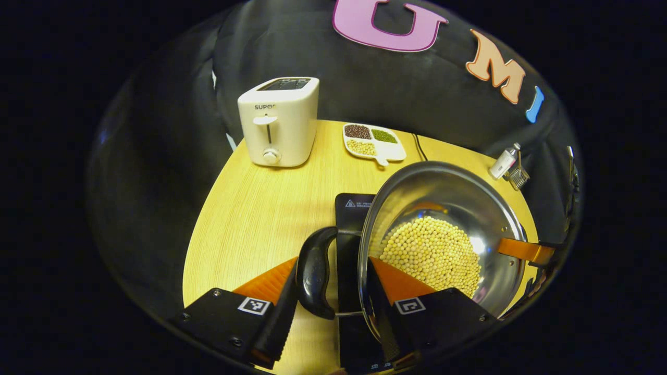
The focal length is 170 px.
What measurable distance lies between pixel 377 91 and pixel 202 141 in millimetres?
509

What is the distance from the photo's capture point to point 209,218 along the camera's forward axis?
209 mm

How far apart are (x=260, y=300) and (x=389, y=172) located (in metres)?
0.333

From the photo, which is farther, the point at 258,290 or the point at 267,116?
the point at 267,116

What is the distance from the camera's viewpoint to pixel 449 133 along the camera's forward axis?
1.486 ft

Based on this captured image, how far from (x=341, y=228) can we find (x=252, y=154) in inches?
8.57

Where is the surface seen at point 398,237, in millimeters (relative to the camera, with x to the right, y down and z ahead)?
(81, 67, 190)

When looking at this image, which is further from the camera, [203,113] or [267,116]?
[203,113]

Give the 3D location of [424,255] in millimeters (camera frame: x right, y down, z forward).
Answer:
(116, 94, 175)

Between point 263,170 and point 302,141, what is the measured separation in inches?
3.90

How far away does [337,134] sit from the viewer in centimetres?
40.5

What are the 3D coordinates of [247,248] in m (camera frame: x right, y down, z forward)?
(-0.121, 0.091, 0.196)

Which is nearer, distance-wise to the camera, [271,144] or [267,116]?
[267,116]

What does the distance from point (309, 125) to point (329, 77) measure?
0.721 ft

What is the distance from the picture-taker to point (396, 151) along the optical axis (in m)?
0.371

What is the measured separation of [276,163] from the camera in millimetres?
286

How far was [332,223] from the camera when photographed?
243 millimetres

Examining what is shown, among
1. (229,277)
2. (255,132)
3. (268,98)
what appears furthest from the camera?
(255,132)

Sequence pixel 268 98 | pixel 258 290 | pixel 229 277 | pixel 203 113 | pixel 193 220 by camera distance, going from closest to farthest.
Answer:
1. pixel 258 290
2. pixel 229 277
3. pixel 268 98
4. pixel 203 113
5. pixel 193 220

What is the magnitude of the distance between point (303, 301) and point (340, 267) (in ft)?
0.272

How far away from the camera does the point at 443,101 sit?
349mm

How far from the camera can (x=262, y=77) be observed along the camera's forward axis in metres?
0.318

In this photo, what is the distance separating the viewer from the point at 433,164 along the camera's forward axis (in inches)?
6.80
